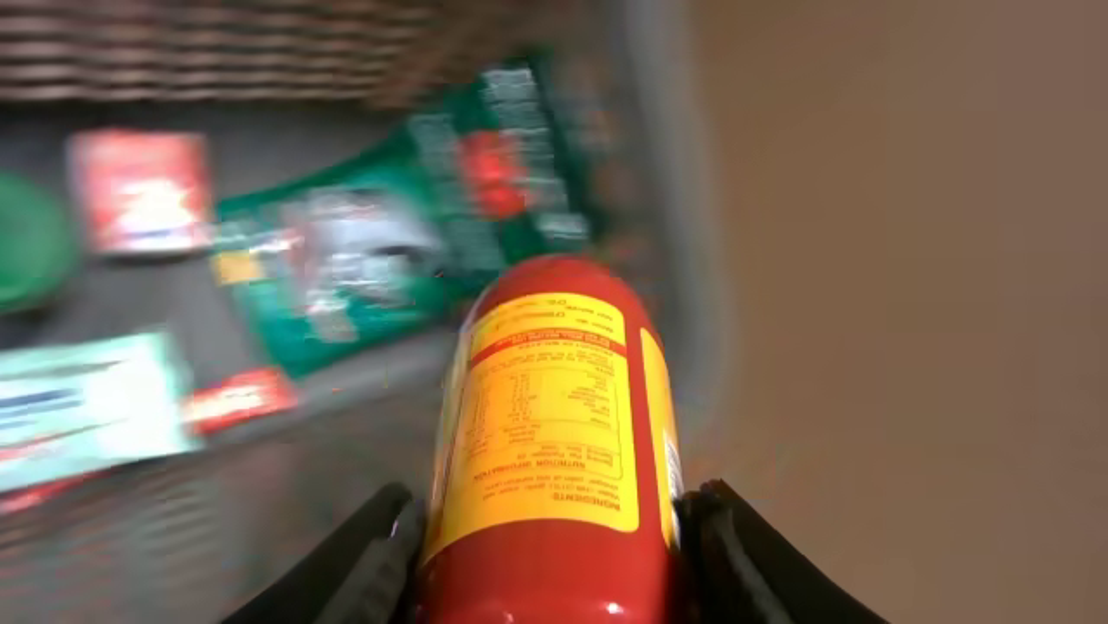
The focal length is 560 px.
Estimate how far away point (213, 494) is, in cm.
33.4
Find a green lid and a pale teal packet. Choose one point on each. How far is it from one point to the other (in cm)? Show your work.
Green lid: pixel (37, 233), depth ≈ 26.8 cm
Pale teal packet: pixel (94, 392), depth ≈ 32.0 cm
Offset in the image plane ≈ 8.6 cm
Depth offset = 32.0 − 26.8 = 5.2 cm
Total distance = √(offset in the image plane² + depth offset²) = √(8.6² + 5.2²) = 10.0 cm
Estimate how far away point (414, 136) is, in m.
0.411
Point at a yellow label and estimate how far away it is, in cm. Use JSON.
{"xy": [537, 448], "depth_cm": 7.9}
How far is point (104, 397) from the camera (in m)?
0.322
